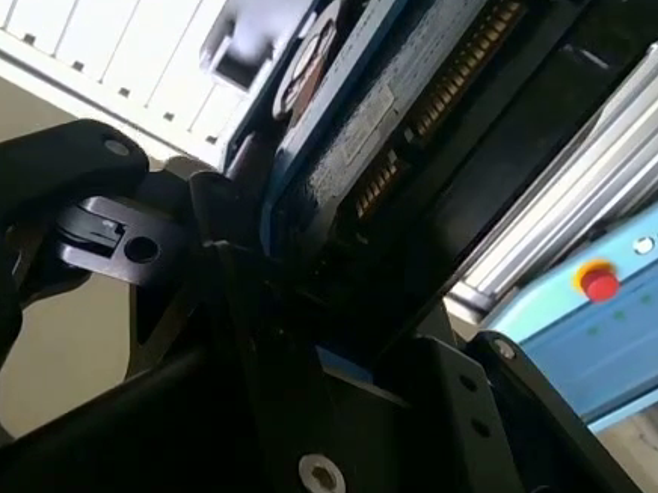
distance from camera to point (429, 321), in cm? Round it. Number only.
12

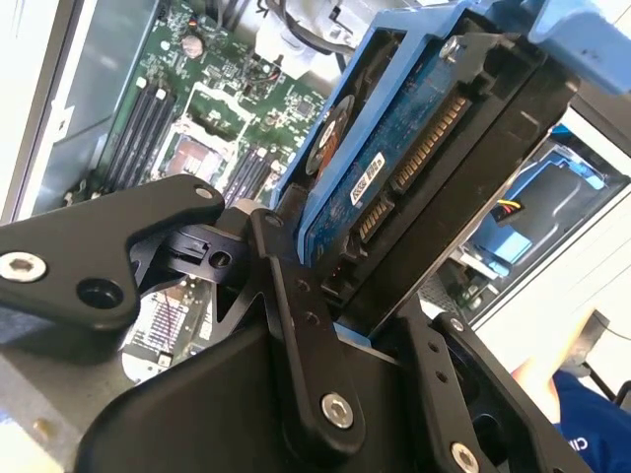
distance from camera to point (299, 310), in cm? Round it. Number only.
8

